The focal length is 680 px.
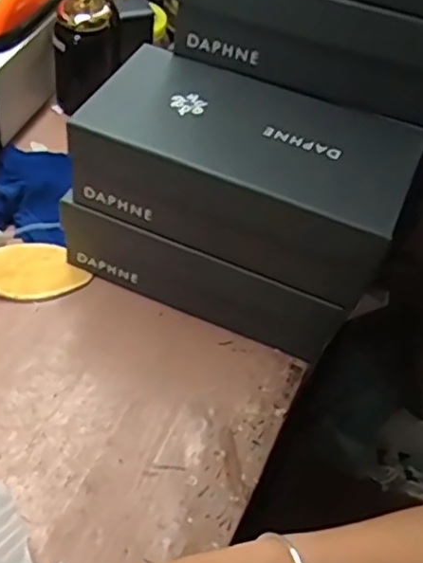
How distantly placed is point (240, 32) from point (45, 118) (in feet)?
1.213

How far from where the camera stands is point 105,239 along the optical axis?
27.37 inches

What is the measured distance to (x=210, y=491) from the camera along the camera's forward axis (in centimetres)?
59.9

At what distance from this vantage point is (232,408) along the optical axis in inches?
25.79

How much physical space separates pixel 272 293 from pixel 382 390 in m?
0.511

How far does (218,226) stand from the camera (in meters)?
0.628

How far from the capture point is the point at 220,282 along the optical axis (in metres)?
0.676

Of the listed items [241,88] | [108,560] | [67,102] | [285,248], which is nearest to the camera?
[108,560]

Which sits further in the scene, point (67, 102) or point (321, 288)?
point (67, 102)

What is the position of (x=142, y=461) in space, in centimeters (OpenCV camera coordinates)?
(-6.4, 16.8, 61.6)

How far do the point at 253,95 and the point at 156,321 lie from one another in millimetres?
248

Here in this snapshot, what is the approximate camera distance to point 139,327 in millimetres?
713

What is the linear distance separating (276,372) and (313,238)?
16.2 cm

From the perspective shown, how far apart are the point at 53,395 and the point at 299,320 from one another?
251 mm

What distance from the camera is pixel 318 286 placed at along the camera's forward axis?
2.066 ft

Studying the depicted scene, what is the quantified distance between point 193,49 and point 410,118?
0.219 m

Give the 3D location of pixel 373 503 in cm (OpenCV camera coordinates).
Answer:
(21.4, 29.6, 90.3)

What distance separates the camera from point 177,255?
26.42 inches

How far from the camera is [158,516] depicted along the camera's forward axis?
577 mm

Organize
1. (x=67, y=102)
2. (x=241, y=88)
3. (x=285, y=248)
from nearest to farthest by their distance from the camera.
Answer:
1. (x=285, y=248)
2. (x=241, y=88)
3. (x=67, y=102)

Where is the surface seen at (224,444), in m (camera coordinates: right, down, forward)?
(0.012, 0.154, 0.633)
